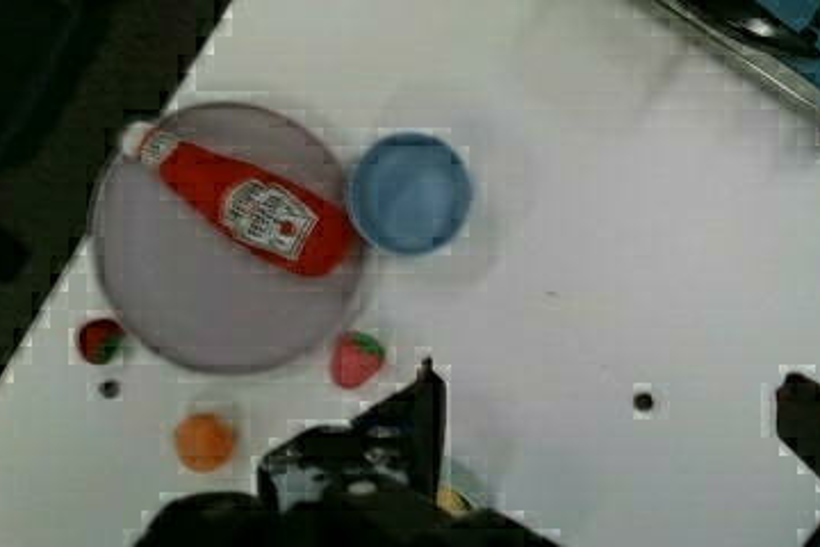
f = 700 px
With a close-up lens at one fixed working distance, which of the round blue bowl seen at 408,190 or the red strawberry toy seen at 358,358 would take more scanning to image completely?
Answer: the round blue bowl
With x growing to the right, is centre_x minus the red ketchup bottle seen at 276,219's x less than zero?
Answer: no
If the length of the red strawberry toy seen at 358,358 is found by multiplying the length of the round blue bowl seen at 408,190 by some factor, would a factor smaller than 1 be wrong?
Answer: no
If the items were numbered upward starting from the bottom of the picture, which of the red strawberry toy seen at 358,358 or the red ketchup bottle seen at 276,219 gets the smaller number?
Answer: the red strawberry toy
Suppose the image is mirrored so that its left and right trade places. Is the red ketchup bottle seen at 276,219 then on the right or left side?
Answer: right
